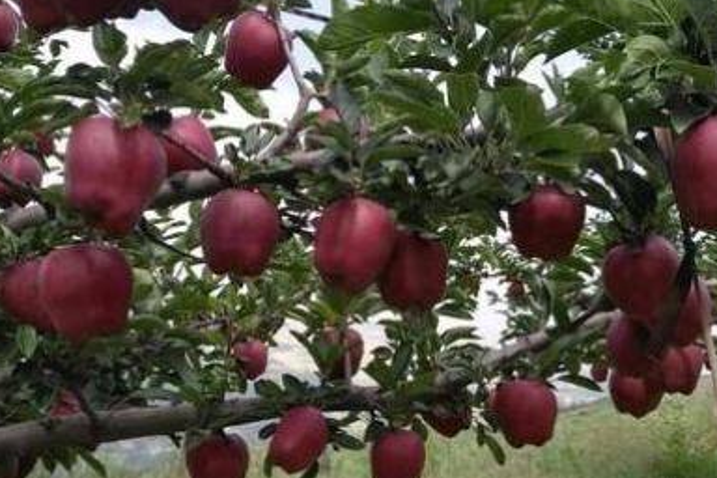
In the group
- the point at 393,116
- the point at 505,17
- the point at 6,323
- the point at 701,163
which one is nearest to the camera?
the point at 701,163

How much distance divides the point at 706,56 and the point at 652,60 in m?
0.05

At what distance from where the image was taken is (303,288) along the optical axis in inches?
86.1

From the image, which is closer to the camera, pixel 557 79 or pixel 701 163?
pixel 701 163

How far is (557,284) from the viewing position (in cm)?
178

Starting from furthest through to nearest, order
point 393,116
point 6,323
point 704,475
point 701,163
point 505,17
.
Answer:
point 704,475
point 6,323
point 393,116
point 505,17
point 701,163

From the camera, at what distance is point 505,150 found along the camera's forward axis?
91 cm

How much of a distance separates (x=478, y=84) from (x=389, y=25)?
98mm

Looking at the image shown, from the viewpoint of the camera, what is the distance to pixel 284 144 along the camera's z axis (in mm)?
1171

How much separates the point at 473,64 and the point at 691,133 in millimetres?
223

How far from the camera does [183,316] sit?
6.32ft

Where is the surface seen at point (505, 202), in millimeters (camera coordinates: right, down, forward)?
(137, -34, 982)

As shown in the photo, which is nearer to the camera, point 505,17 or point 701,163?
point 701,163

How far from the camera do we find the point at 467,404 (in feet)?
5.83

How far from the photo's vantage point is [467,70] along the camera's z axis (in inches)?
37.2

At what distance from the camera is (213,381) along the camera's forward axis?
1.78 m

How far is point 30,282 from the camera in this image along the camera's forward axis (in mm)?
1250

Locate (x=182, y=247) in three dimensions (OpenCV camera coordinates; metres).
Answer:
(-0.35, 0.02, 2.06)

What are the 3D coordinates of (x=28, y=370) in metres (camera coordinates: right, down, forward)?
(-0.53, 0.21, 1.67)

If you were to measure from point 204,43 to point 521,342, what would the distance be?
0.69 m

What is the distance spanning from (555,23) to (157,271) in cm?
136

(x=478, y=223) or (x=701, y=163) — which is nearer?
(x=701, y=163)

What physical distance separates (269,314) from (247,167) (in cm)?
119
